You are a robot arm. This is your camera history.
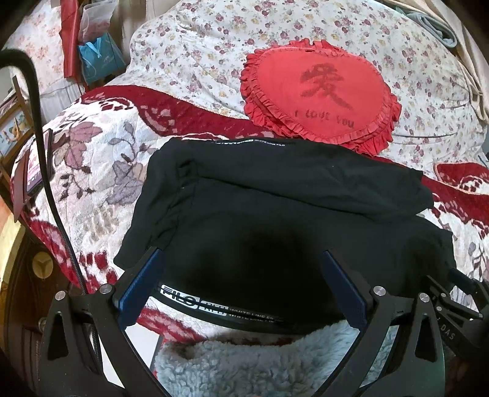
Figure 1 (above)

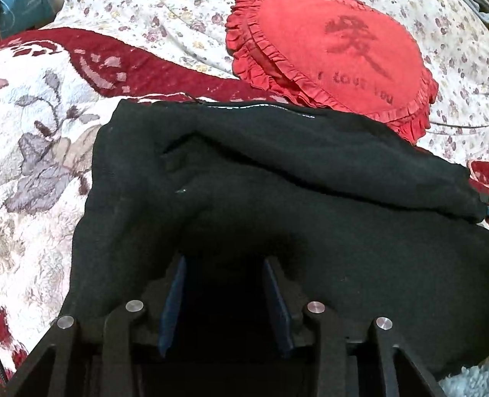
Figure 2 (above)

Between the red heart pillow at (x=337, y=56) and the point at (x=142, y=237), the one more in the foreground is the point at (x=142, y=237).
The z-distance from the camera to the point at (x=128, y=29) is 37 centimetres.
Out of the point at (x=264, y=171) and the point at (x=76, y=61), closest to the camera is the point at (x=264, y=171).
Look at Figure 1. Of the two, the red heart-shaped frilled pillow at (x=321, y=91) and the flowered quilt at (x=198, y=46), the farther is the flowered quilt.
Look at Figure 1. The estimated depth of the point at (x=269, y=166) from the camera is 28 centimetres.
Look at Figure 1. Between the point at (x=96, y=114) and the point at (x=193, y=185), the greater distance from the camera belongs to the point at (x=96, y=114).
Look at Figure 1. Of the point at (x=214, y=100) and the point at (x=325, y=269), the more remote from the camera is the point at (x=214, y=100).
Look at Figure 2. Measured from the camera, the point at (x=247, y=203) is 15 centimetres away.
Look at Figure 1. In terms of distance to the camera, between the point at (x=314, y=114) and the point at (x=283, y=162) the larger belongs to the point at (x=314, y=114).
